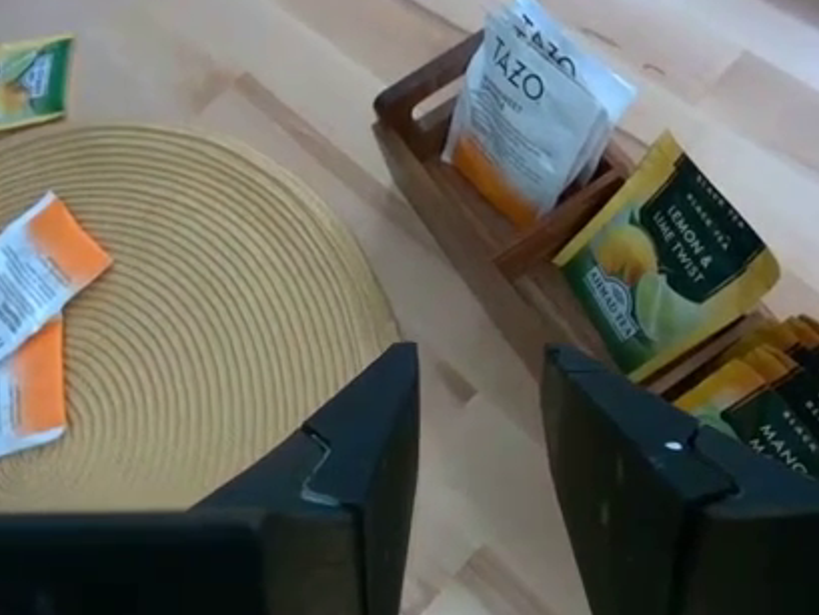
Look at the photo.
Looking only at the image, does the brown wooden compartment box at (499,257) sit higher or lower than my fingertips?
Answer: Higher
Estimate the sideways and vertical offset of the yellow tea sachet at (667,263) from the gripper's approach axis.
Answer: Right by 78 mm / down by 29 mm
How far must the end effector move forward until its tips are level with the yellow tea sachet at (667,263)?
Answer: 132 mm
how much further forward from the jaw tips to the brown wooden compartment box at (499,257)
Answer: 154 mm
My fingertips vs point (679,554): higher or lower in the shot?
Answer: Higher
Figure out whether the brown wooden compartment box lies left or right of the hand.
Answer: Right
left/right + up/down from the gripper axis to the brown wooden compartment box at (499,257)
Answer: Right by 17 mm / down by 34 mm
